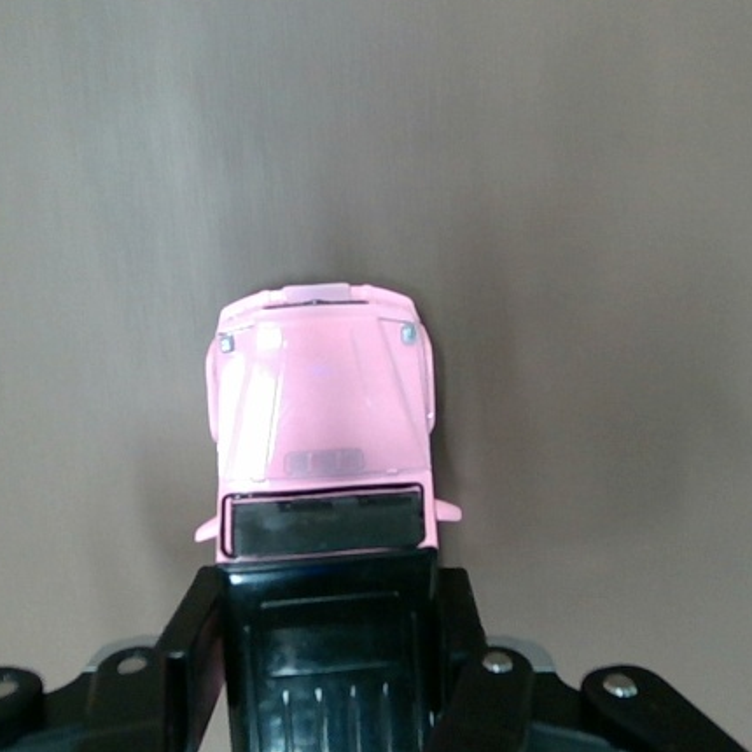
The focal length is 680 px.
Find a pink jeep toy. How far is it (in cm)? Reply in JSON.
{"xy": [320, 376], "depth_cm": 14.6}
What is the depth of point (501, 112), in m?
0.165
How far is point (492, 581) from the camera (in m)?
0.179
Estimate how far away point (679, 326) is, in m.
0.173
